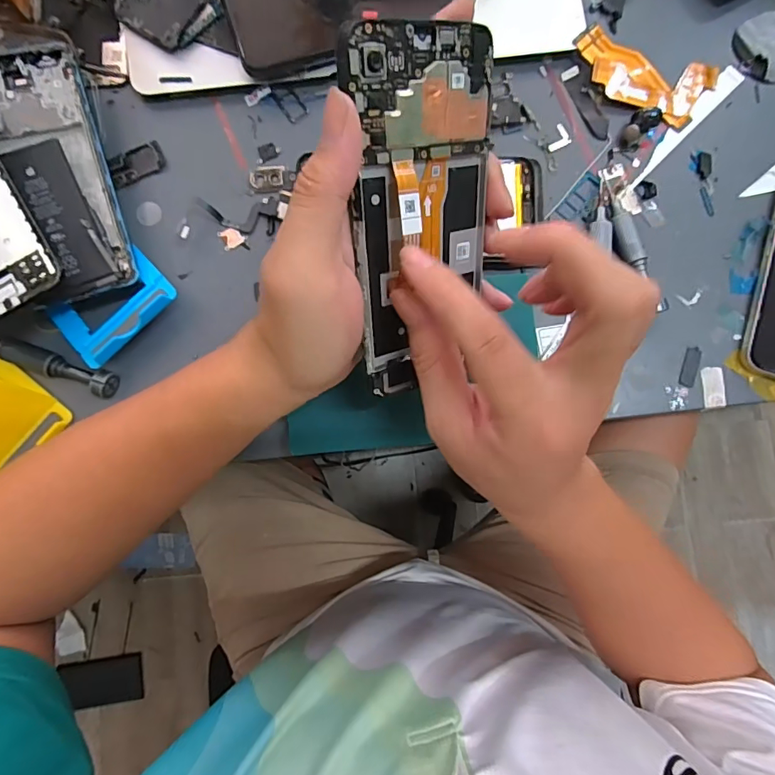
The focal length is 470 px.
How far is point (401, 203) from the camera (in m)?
0.211
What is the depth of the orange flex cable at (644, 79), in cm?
34.1
